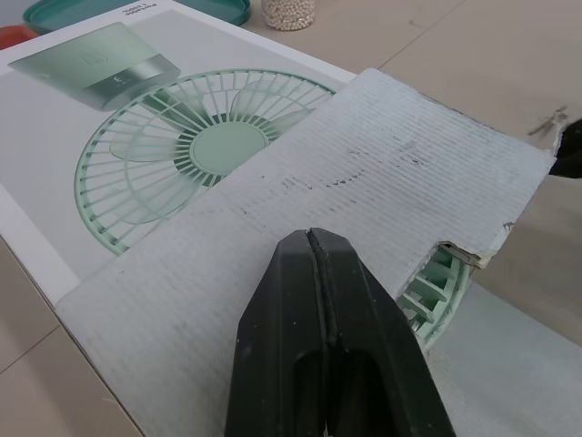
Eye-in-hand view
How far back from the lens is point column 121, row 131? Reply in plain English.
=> It's roughly 14.2cm from the lens.
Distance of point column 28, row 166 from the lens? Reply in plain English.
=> Point column 28, row 166 sits about 13.0cm away.
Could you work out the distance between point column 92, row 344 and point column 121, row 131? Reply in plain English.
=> They're about 8.7cm apart.
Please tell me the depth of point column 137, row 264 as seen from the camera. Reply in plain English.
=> Around 10.2cm.
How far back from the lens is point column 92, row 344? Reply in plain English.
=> I'd estimate 8.8cm.
